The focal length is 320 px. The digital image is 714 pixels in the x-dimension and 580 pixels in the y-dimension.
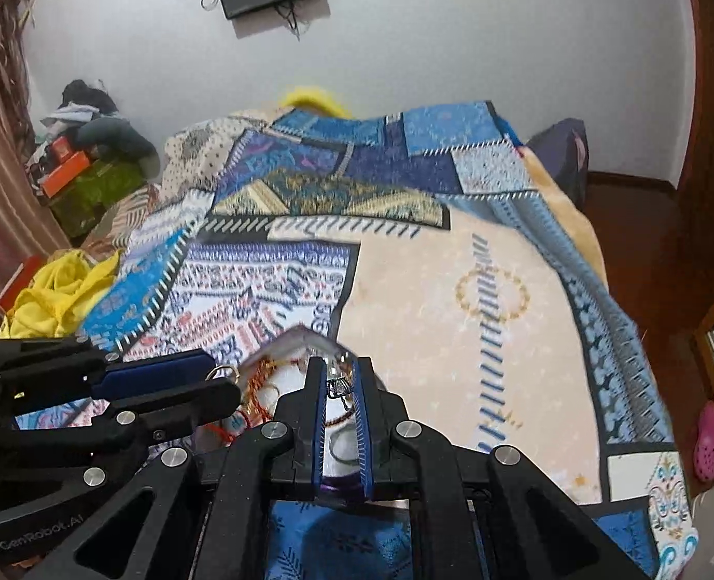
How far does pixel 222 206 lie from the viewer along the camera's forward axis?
0.311m

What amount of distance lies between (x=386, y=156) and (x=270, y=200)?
0.356 meters

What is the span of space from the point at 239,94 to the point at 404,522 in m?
1.568

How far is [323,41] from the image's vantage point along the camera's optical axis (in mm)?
1010

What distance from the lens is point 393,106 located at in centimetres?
120.6

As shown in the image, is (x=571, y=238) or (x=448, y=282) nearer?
(x=448, y=282)

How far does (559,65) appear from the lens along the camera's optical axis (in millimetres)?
909

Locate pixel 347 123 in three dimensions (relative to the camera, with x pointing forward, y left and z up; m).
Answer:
(0.742, 0.019, 0.427)

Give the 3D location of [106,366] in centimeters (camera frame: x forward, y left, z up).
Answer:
(10.3, 10.6, -3.3)

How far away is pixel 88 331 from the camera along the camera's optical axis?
0.224 meters

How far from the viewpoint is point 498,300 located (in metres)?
0.204

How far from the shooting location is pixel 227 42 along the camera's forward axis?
1.001 meters

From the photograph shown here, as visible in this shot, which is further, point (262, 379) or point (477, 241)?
point (477, 241)

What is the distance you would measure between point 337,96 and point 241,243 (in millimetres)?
1201

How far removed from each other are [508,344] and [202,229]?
0.293 metres

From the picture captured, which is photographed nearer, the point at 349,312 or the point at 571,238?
the point at 349,312

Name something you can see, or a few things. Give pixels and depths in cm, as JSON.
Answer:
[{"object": "silver charm", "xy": [339, 387], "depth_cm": 15.4}]

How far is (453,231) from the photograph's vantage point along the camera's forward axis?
26.8 centimetres
